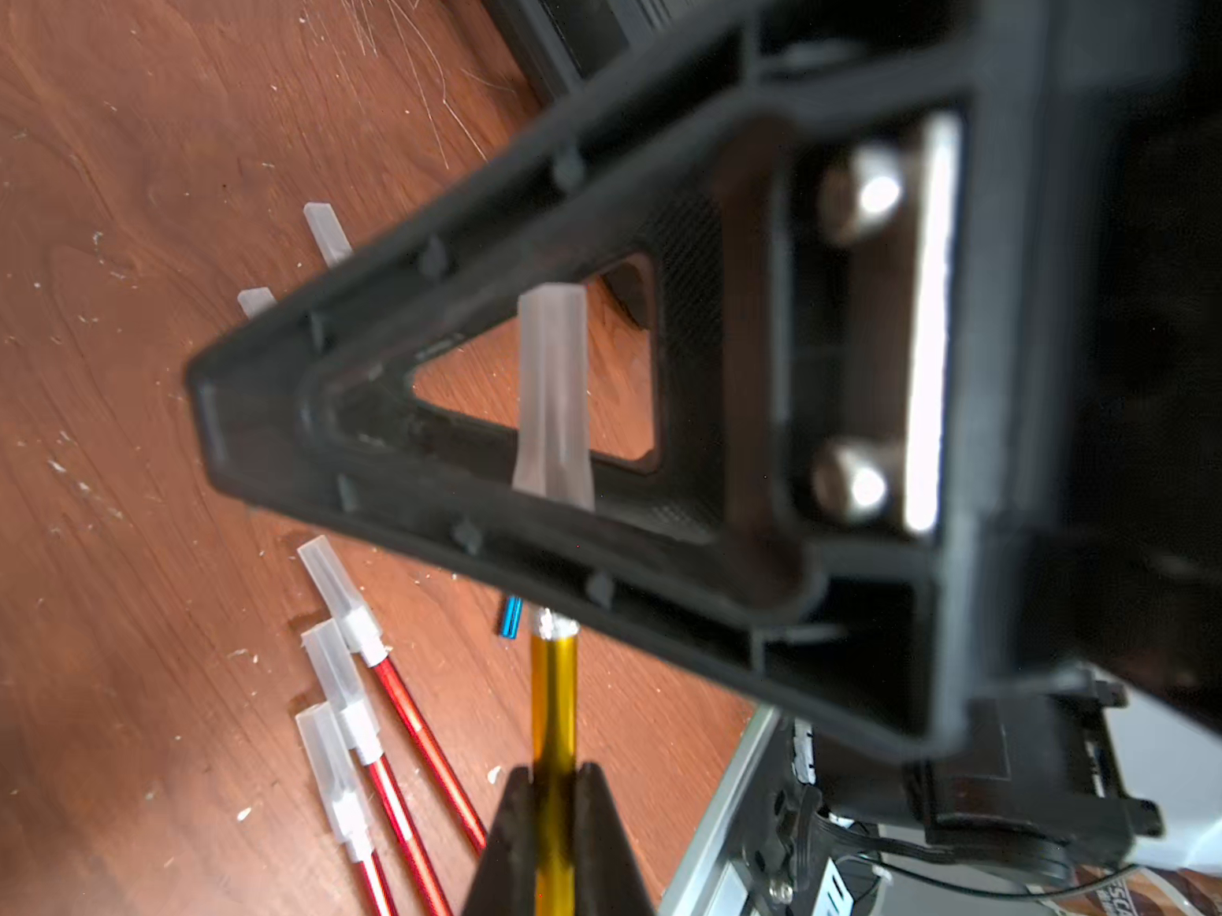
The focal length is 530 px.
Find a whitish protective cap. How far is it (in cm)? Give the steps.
Position in the image: (347, 605)
Opposite edges: (310, 540), (378, 662)
Size in the image = sqrt((378 - 310)^2 + (662 - 540)^2) = 140 px
True size ≈ 4.7 cm
Distance from the camera = focal length * true size / size in the image = 530 * 4.7 / 140 = 17.8 cm
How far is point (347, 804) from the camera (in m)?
0.172
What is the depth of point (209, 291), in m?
0.194
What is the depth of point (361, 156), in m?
0.251
